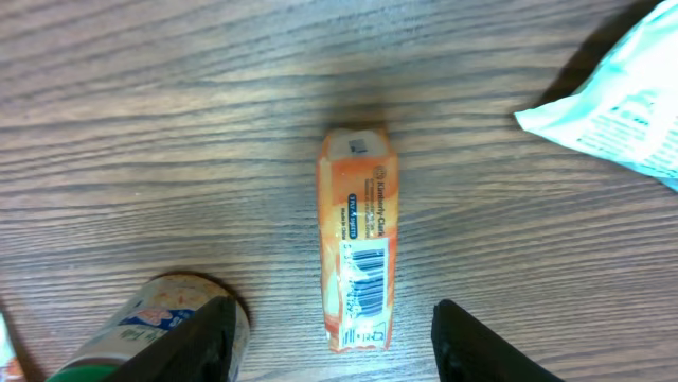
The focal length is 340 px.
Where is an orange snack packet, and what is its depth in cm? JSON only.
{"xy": [356, 174], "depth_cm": 10.3}
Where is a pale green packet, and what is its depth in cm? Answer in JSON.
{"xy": [612, 121], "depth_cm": 12.2}
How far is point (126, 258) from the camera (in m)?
0.179
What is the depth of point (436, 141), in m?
0.151
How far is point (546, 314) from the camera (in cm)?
17.6
